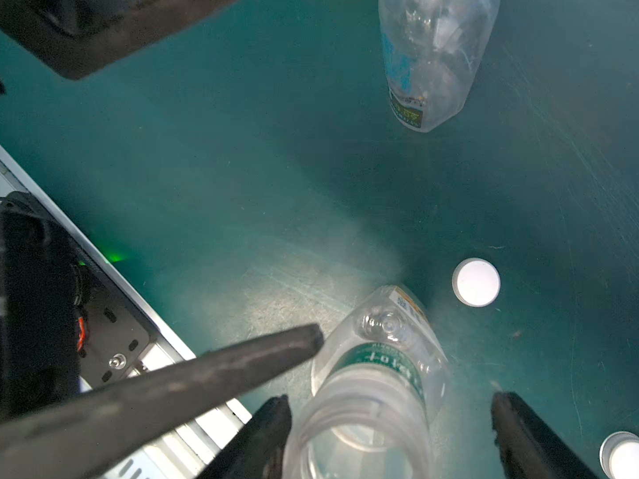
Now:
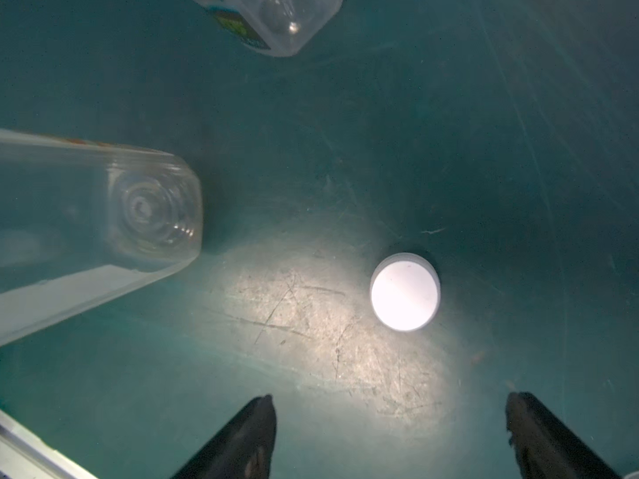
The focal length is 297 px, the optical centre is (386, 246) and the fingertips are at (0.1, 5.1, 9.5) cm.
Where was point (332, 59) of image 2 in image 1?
[448, 138]
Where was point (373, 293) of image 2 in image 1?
[458, 277]
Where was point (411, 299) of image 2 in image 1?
[481, 285]
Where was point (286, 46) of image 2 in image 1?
[425, 127]
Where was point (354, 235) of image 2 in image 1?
[447, 241]
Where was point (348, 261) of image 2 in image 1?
[441, 256]
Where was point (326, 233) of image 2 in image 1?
[430, 236]
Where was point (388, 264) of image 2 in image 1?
[469, 261]
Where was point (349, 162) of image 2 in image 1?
[450, 198]
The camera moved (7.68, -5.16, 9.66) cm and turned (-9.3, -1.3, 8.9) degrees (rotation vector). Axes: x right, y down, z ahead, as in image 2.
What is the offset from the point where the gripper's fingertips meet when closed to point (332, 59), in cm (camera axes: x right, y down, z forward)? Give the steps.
Same point in image 1: (448, 138)
Lens distortion: small
Corrected for the turn = (448, 138) rotated by (9.3, 1.3, -8.9) degrees = (437, 69)
Disparity in x = 437 - 332 = 105 px
Pixels from centre = 437 - 386 = 51 px
Depth = (focal length · move right - pixels from centre · move ahead) / disparity = (297 · 7.68 - 51 · 9.66) / 105 = (2280.96 - 492.66) / 105 = 1788.3 / 105 = 17.0 cm
Right of the camera ≈ -3.1 cm
Down from the camera ≈ -10.0 cm
Offset = (right, down, depth) - fingertips = (-3.1, -10.0, 17.0) - (0.1, 5.1, 9.5) = (-3.2, -15.1, 7.5) cm
Between the fingers? no
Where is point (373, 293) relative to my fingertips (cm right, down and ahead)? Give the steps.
Same point in image 1: (458, 277)
Lens distortion: small
Corrected for the turn = (458, 277) rotated by (9.3, 1.3, -8.9) degrees = (465, 217)
Disparity in x = 465 - 373 = 92 px
Pixels from centre = 465 - 386 = 79 px
Depth = (focal length · move right - pixels from centre · move ahead) / disparity = (297 · 7.68 - 79 · 9.66) / 92 = (2280.96 - 763.14) / 92 = 1517.82 / 92 = 16.5 cm
Right of the camera ≈ -0.7 cm
Down from the camera ≈ 2.4 cm
Offset = (right, down, depth) - fingertips = (-0.7, 2.4, 16.5) - (0.1, 5.1, 9.5) = (-0.8, -2.7, 7.0) cm
Between the fingers? no
